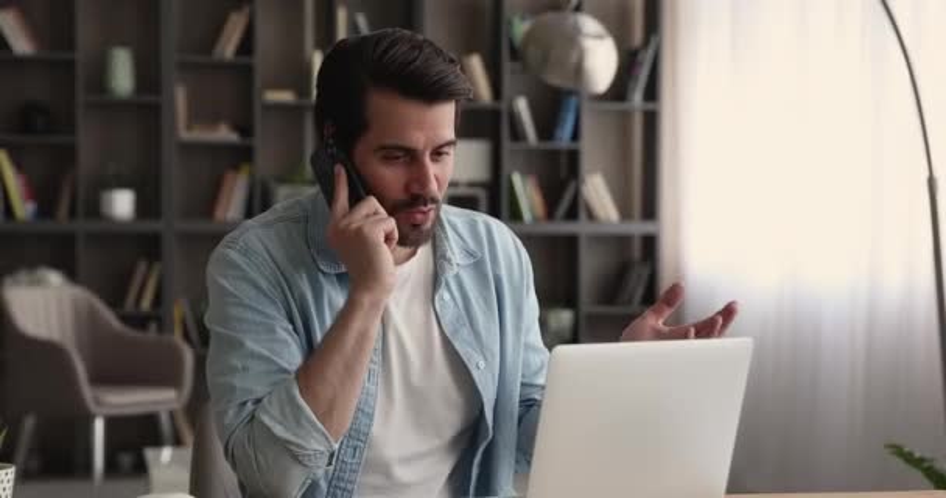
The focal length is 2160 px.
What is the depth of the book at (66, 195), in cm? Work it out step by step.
Edges: (70, 170), (62, 221)
True size ≈ 21.7 cm
Size in pixels = √((70 − 62)² + (221 − 170)²) = 52 px
Depth = focal length × true size / size in pixels = 2160 × 21.7 / 52 = 901.4 cm
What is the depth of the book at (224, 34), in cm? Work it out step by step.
Edges: (233, 10), (218, 58)
True size ≈ 21.3 cm
Size in pixels = √((233 − 218)² + (58 − 10)²) = 50 px
Depth = focal length × true size / size in pixels = 2160 × 21.3 / 50 = 920.2 cm
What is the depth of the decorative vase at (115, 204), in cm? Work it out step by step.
Edges: (98, 203), (136, 203)
True size ≈ 15.9 cm
Size in pixels = 136 − 98 = 38 px
Depth = focal length × true size / size in pixels = 2160 × 15.9 / 38 = 903.8 cm
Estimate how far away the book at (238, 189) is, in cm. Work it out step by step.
Edges: (246, 164), (234, 221)
True size ≈ 24.9 cm
Size in pixels = √((246 − 234)² + (221 − 164)²) = 58 px
Depth = focal length × true size / size in pixels = 2160 × 24.9 / 58 = 927.3 cm
